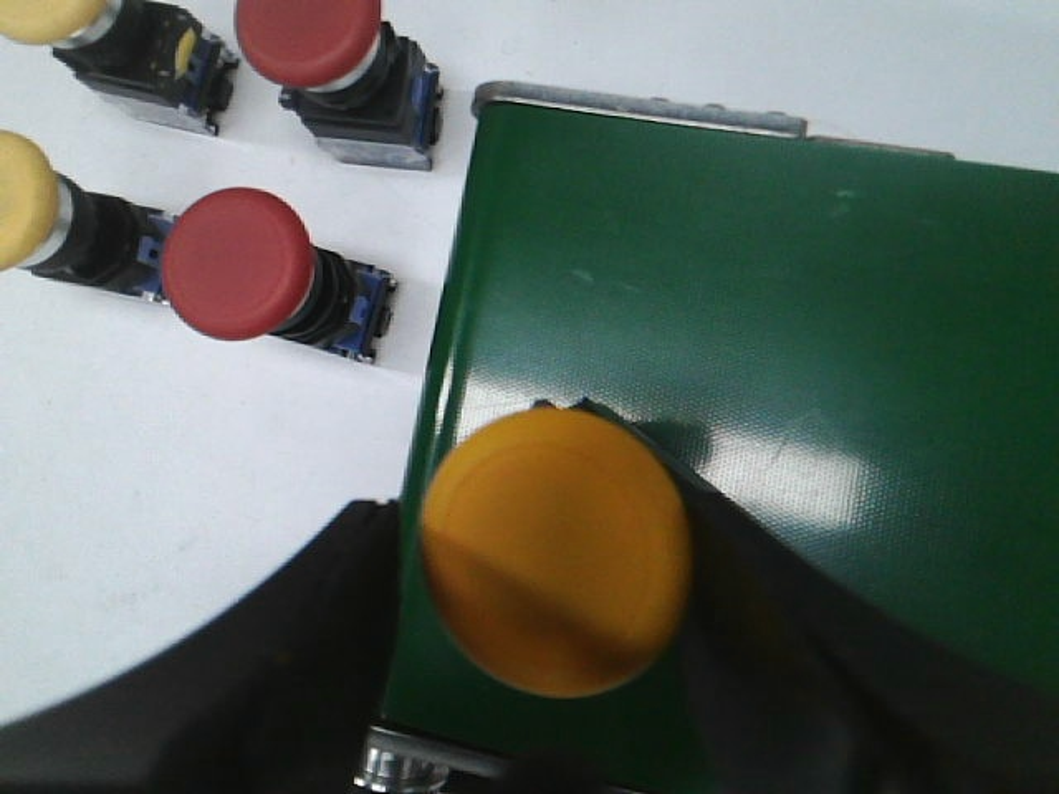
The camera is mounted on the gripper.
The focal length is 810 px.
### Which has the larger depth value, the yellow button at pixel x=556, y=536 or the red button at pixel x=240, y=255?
Probably the red button.

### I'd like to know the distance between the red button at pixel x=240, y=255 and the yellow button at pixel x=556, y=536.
Around 13 centimeters.

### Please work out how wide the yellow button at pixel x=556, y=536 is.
4 centimeters wide.

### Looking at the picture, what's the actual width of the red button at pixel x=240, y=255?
The red button at pixel x=240, y=255: about 4 centimeters.

